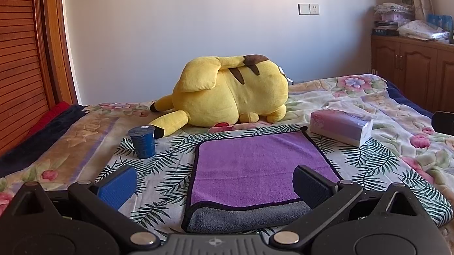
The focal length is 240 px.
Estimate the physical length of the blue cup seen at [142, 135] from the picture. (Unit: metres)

It measures roughly 0.08 metres.

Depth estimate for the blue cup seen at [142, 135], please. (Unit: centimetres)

Roughly 56 centimetres.

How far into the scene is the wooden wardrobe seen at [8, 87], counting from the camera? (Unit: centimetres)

Around 58 centimetres.

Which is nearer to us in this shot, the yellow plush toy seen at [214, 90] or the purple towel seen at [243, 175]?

The purple towel, it seems.

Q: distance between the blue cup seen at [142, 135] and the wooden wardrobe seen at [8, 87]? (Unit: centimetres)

I'd say 53 centimetres.

